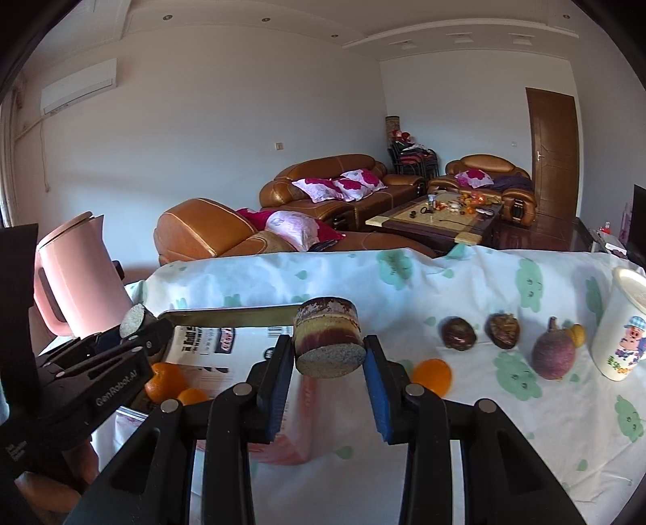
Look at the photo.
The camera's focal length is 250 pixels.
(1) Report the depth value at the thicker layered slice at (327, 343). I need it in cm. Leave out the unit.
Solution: 10.3
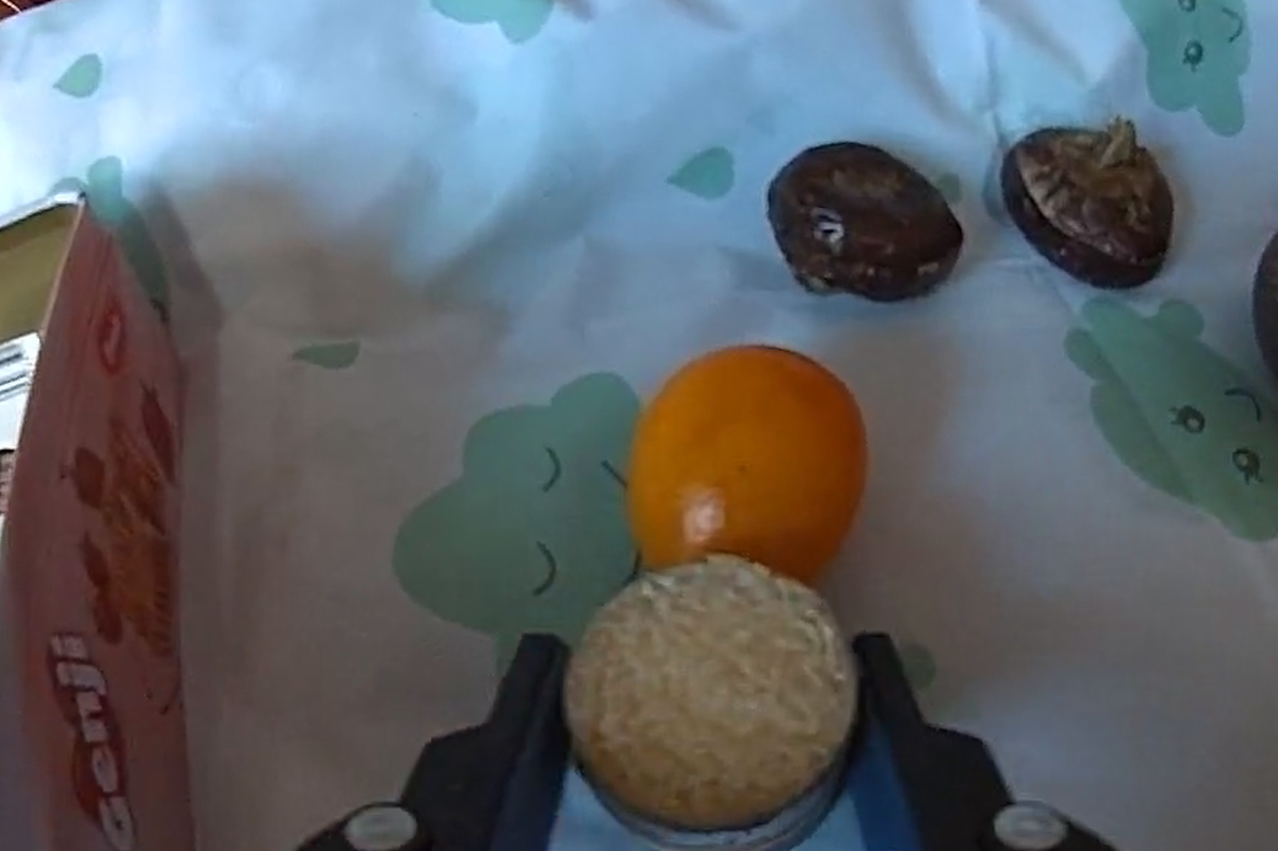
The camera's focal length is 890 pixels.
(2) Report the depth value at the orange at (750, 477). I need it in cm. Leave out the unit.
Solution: 12.0
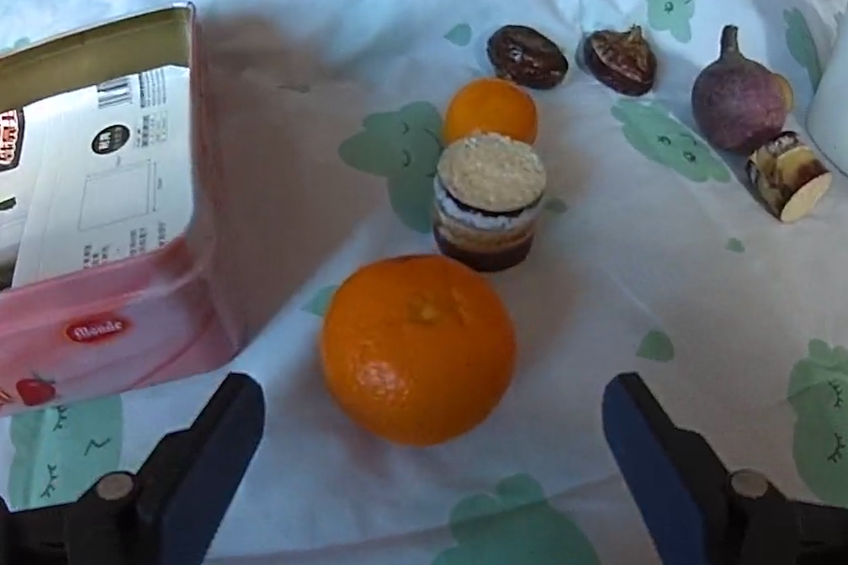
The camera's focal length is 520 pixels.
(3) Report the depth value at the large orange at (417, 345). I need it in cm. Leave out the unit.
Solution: 10.8
